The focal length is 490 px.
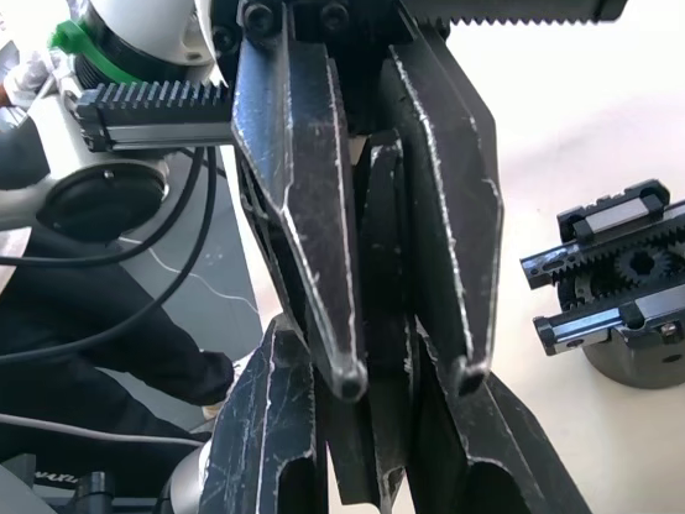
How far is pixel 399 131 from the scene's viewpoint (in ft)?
0.245

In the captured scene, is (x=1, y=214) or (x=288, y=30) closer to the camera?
(x=288, y=30)

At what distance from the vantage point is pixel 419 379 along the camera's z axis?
0.228 ft

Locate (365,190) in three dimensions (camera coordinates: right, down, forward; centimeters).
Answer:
(0.3, -0.9, 6.7)

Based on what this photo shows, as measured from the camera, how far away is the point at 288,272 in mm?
64

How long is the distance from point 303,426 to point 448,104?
0.164 ft

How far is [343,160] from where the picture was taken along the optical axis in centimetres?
6.4

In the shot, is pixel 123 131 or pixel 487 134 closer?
pixel 487 134

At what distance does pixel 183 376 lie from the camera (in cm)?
89.4

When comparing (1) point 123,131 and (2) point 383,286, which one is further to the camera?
(1) point 123,131

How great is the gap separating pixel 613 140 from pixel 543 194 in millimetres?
48

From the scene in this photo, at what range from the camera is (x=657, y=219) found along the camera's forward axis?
162 millimetres

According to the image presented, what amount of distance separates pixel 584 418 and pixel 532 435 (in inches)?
6.40

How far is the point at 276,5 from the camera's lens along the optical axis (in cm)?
8.3

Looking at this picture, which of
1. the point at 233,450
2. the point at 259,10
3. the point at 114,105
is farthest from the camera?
the point at 114,105

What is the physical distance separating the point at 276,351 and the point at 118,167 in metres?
0.188

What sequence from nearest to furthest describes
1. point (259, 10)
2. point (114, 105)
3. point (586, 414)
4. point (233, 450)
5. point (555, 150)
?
point (233, 450)
point (259, 10)
point (114, 105)
point (586, 414)
point (555, 150)

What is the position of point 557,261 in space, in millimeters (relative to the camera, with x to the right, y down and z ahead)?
(75, 2, 170)

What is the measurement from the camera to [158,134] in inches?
5.60

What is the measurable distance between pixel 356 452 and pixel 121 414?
730 millimetres

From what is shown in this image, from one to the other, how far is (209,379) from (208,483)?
939mm

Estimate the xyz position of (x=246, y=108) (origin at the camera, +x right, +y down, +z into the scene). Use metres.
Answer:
(-0.014, -0.022, 0.071)

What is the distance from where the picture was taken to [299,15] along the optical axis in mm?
83
